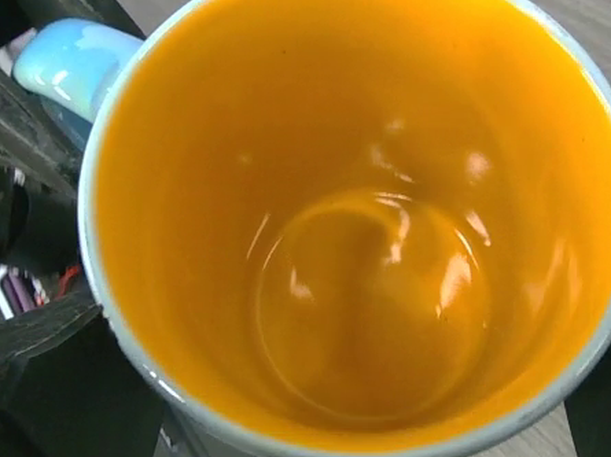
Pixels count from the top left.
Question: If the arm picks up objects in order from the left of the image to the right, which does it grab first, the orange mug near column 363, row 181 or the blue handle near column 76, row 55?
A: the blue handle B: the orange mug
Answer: A: the blue handle

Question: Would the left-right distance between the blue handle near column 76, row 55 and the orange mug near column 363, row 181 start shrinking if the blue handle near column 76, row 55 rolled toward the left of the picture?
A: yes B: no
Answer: B: no

